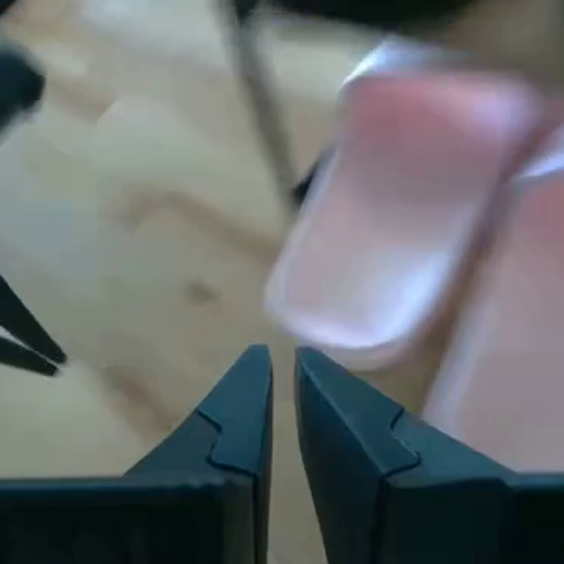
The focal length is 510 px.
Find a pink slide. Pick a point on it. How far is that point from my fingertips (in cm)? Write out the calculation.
Where the fingertips would meet: pixel (296, 367), depth ~ 10.9 cm
Pink slide: pixel (437, 126), depth ~ 26.9 cm
Ahead = object depth - fingertip depth = 26.9 - 10.9 = 16.0 cm
Right of the fingertips ~ 9.1 cm
Down from the fingertips ~ -10.0 cm
Distance = sqrt(ahead**2 + right**2 + down**2) = sqrt(16.0**2 + 9.1**2 + (-10.0)**2) = 20.9 cm
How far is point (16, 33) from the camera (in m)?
0.48
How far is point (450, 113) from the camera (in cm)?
26.9
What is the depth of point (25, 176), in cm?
38.5
